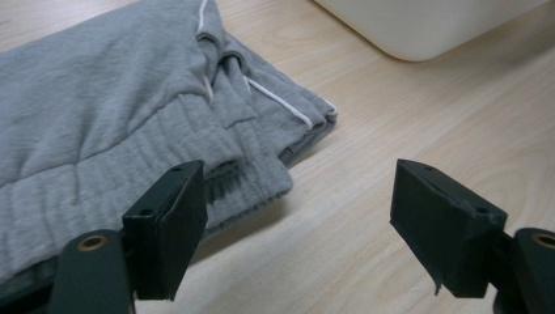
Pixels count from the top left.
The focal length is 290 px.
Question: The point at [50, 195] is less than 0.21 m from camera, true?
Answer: Yes.

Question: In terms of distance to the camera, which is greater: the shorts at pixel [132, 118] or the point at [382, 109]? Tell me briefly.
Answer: The farther one is the point at [382, 109].

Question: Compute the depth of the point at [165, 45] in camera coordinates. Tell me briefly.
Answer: Close to 0.168 m.

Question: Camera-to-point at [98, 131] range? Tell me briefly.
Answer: It's about 0.134 m away.

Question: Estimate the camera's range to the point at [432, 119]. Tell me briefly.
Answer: 0.199 m from the camera.

